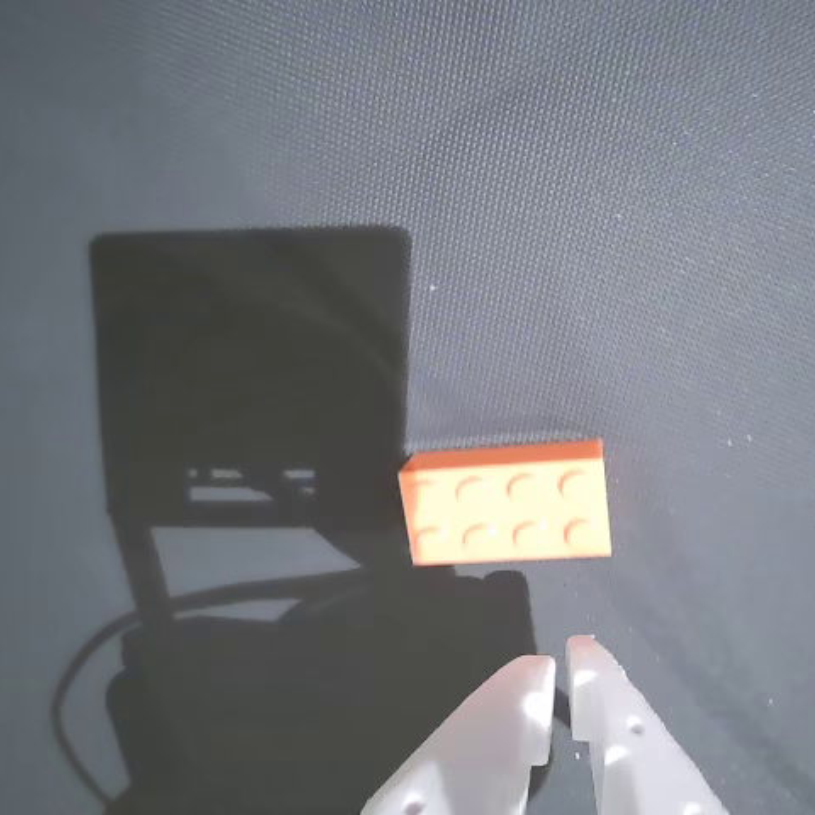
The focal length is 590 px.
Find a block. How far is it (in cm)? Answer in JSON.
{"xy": [505, 505], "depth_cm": 8.5}
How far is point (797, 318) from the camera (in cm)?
8.4
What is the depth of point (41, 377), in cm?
10.2
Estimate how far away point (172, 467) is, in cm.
10.1
